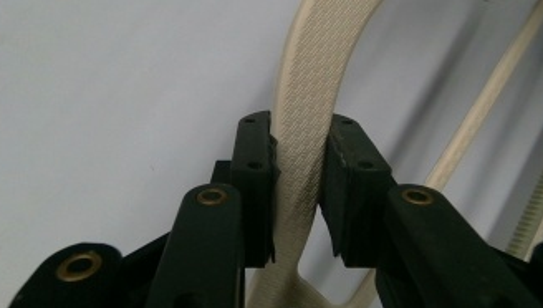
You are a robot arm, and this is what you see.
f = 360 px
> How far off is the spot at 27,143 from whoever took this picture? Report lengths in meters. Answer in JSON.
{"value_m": 0.177}
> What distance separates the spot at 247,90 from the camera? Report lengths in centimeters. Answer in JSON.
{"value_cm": 17.8}
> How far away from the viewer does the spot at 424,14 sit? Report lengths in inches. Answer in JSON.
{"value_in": 7.4}
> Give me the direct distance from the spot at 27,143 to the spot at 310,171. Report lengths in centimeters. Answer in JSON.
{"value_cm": 15.3}
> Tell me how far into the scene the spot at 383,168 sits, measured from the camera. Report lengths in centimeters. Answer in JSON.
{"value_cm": 7.7}
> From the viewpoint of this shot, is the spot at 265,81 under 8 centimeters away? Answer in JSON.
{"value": false}
